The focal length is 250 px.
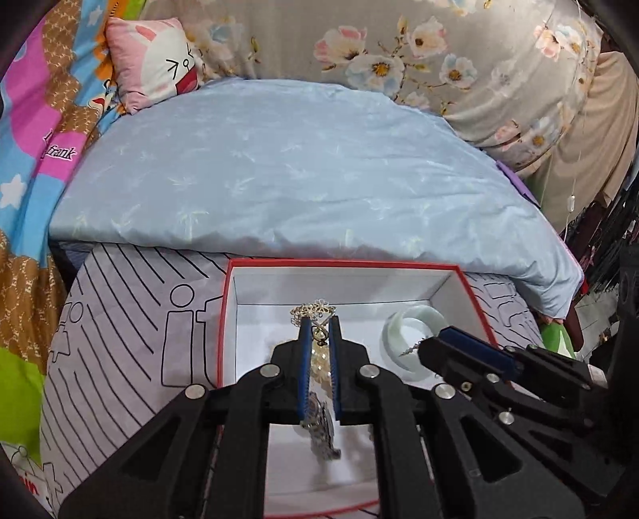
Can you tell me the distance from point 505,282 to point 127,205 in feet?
1.928

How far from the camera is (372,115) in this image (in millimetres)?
678

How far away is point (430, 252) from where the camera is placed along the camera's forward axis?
0.954 ft

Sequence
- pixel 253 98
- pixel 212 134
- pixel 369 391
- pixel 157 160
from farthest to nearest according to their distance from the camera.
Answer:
1. pixel 253 98
2. pixel 212 134
3. pixel 157 160
4. pixel 369 391

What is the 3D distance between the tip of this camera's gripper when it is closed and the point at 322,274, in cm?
8.3

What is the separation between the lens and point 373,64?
2.287ft

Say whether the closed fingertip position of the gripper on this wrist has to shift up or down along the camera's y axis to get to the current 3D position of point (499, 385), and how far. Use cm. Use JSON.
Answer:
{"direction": "down", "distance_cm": 2.0}

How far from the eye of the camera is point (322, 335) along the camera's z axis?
130 millimetres

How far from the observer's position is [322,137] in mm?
461

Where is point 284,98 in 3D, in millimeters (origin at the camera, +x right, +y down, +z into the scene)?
(-106, -489, 626)

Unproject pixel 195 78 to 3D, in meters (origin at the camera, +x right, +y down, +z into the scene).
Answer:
(-0.451, -0.659, 0.624)

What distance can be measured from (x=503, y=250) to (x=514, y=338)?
16.4 cm

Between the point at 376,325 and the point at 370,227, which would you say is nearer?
the point at 376,325

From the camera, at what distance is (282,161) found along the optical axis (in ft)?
1.176

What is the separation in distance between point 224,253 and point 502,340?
0.372 m

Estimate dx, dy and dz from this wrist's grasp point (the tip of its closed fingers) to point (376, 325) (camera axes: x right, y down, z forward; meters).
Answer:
(0.060, 0.033, 0.113)

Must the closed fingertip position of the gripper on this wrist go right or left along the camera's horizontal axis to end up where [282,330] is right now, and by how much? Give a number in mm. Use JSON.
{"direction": "left", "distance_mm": 34}

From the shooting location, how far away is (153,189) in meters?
0.262

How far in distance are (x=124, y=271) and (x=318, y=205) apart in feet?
0.812

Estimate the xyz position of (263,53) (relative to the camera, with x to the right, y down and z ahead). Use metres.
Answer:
(-0.203, -0.754, 0.643)

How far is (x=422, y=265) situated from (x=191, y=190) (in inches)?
11.18

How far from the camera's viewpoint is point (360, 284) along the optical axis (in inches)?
9.10

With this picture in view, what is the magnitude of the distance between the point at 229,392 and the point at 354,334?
0.570 feet

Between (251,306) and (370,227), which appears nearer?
(251,306)

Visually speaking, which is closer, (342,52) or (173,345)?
(173,345)

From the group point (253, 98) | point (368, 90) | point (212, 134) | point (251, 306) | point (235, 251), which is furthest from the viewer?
point (368, 90)

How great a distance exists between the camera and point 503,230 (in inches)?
15.66
